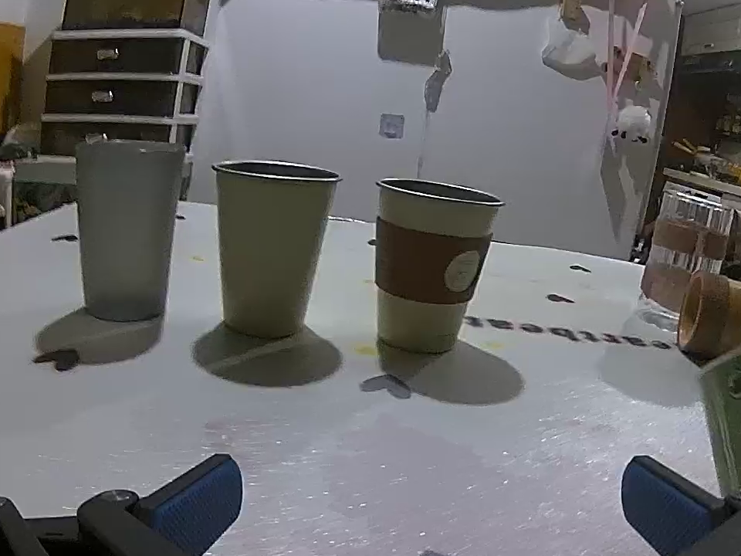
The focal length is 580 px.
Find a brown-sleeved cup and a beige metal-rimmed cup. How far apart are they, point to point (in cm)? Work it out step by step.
Brown-sleeved cup: at (434, 265), depth ≈ 34.6 cm
Beige metal-rimmed cup: at (273, 249), depth ≈ 33.3 cm
Offset across the image ≈ 9.6 cm
Depth offset = 34.6 − 33.3 = 1.3 cm
Total distance = √(offset across the image² + depth offset²) = √(9.6² + 1.3²) = 9.7 cm
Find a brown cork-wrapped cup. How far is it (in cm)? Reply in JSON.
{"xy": [739, 315], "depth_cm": 42.2}
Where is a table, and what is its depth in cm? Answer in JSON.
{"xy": [356, 458], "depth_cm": 25.1}
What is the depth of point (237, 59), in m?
1.186
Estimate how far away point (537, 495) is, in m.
0.243
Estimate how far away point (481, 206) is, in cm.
33.9
